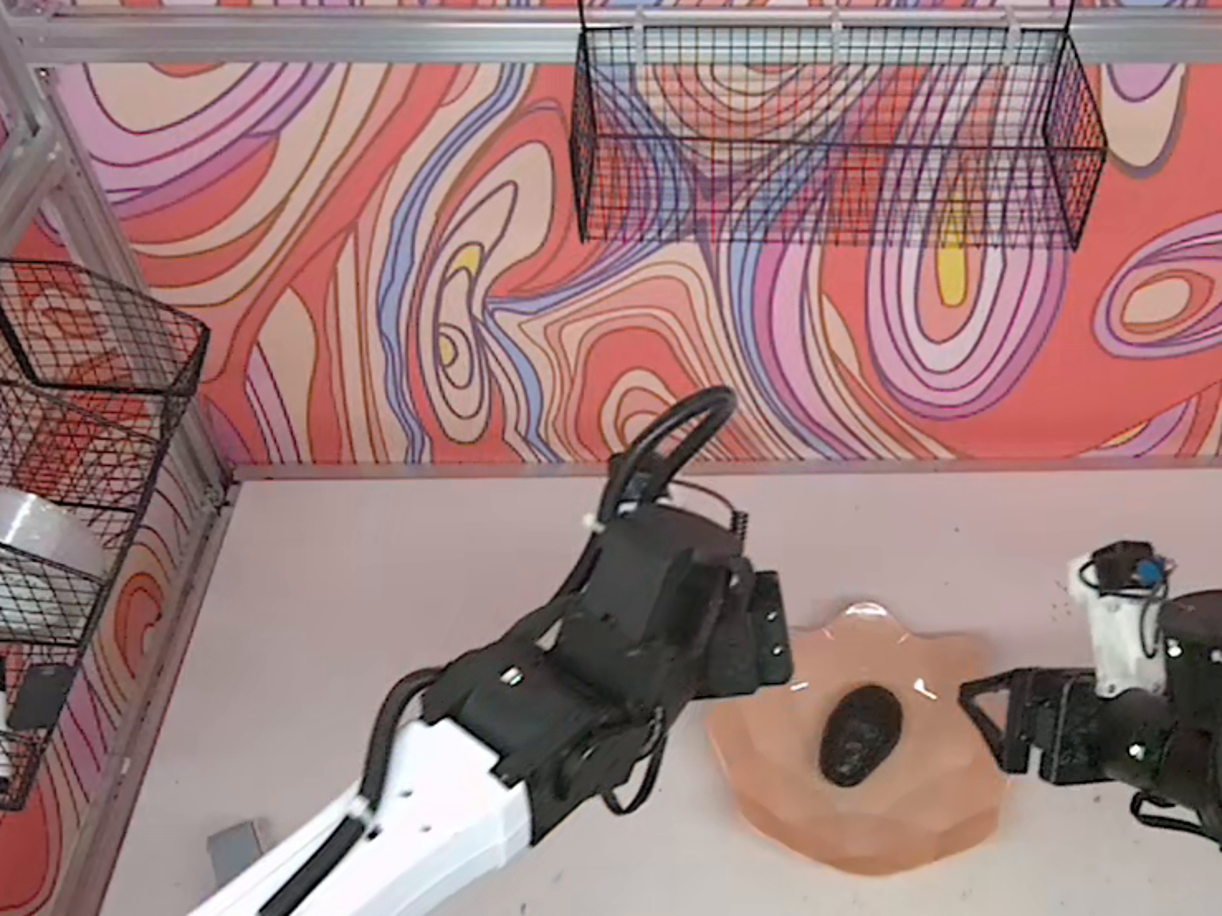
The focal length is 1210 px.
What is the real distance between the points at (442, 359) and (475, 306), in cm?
7.3
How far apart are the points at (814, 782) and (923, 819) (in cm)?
9.3
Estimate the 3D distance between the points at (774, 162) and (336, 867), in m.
0.758
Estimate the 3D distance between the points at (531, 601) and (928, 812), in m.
0.487
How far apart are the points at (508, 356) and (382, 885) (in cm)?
78.2
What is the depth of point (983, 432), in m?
1.251
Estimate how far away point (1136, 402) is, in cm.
123.5
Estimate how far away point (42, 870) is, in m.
0.979
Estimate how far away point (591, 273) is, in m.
1.109
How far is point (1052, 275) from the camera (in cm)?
112.8
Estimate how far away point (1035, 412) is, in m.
1.238
